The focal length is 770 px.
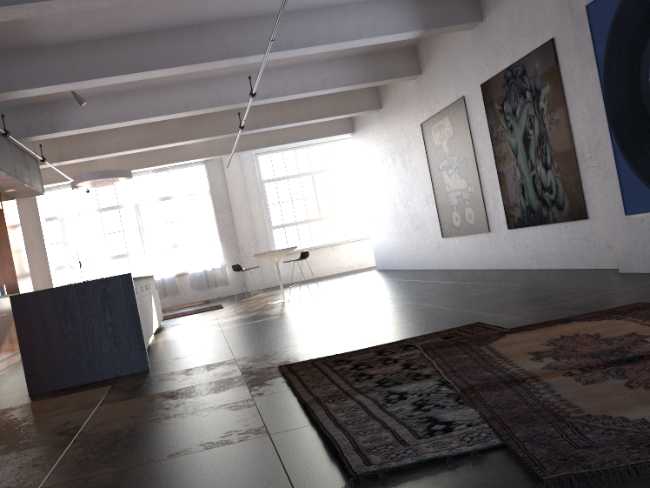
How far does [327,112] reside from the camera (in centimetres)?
1613

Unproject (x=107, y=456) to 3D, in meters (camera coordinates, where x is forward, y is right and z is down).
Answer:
(3.99, -1.13, 1.11)

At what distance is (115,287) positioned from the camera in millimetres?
7416

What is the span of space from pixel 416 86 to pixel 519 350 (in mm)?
9953

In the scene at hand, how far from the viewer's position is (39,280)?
17.7m

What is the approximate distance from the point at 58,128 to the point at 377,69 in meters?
5.41

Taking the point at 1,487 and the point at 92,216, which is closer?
the point at 1,487

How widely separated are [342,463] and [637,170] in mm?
5454

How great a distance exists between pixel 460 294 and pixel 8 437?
5344 millimetres

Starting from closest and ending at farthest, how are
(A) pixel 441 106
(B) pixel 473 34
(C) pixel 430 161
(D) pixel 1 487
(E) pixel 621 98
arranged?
(D) pixel 1 487 → (E) pixel 621 98 → (B) pixel 473 34 → (A) pixel 441 106 → (C) pixel 430 161

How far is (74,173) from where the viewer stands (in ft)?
59.0

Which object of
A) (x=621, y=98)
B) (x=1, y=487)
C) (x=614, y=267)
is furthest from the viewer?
(x=614, y=267)

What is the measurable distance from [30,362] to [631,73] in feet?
20.4

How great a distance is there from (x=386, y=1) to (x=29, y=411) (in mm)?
7014

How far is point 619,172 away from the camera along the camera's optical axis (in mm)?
7629

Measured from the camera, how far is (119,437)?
4.41 metres

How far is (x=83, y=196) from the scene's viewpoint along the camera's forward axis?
20627 millimetres

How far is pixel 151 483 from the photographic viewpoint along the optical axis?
330 centimetres

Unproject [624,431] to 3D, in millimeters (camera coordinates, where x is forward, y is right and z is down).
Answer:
(2674, 1042, 653)

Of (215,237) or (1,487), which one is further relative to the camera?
(215,237)

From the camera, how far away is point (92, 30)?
9400 mm

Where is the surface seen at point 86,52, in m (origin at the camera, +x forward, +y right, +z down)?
(9.71, -3.01, -2.41)
